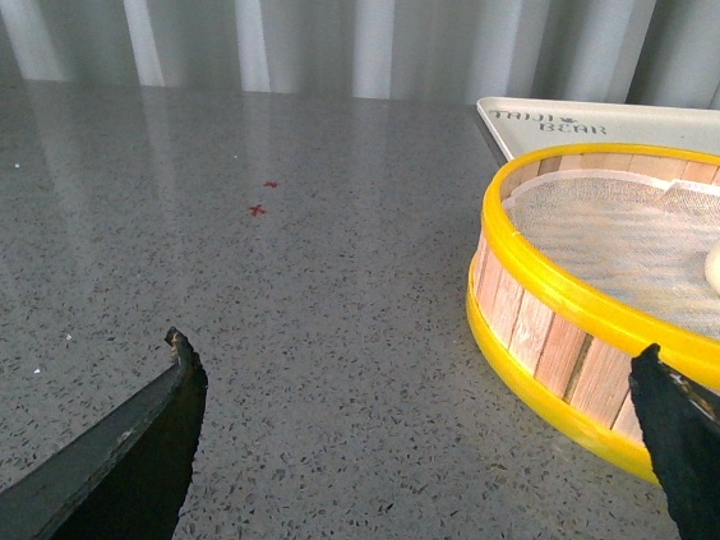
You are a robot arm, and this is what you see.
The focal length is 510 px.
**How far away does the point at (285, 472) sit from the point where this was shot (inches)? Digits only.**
7.9

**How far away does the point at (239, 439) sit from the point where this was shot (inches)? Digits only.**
8.4

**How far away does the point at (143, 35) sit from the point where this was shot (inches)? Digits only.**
25.1

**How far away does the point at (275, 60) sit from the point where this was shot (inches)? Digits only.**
25.8

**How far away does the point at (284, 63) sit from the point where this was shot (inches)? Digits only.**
26.1

